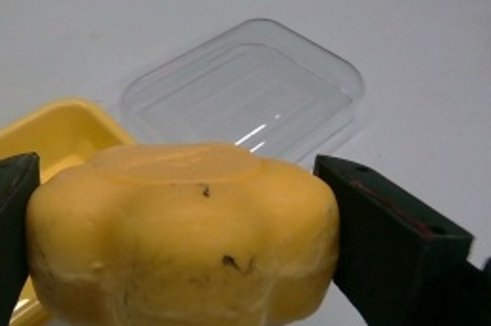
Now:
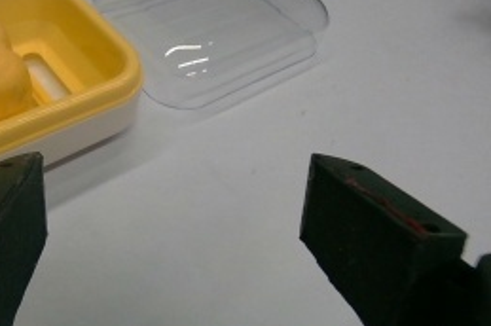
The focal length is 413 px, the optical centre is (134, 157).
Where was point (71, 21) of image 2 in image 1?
[103, 138]
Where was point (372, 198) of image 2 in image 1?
on the gripper
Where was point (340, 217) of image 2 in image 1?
on the gripper
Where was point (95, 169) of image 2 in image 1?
hidden
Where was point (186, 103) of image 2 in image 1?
hidden
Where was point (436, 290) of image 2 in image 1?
on the gripper
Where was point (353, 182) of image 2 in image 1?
on the gripper
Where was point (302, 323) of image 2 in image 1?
out of view
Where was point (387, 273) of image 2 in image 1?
on the gripper
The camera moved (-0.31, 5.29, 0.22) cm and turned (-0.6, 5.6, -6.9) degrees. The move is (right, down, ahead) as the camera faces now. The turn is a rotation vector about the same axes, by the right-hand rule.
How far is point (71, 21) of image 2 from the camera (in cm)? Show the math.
Same point in image 1: (103, 138)
Lens distortion: small
With the camera's turn undone = (103, 138) rotated by (0.6, -5.6, 6.9) degrees = (65, 127)
Disparity in y = 127 - 21 = 106 px
Pixels from centre = 127 - 157 = -30 px
Depth = (focal length * move down - pixels from centre * move ahead) / disparity = (413 * 5.29 - (-30) * 0.22) / 106 = (2184.77 - (-6.6)) / 106 = 2191.37 / 106 = 20.7 cm
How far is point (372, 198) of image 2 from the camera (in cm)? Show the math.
Same point in image 1: it moves with the camera, so can't triangulate
Depth by eye: about 7.7 cm
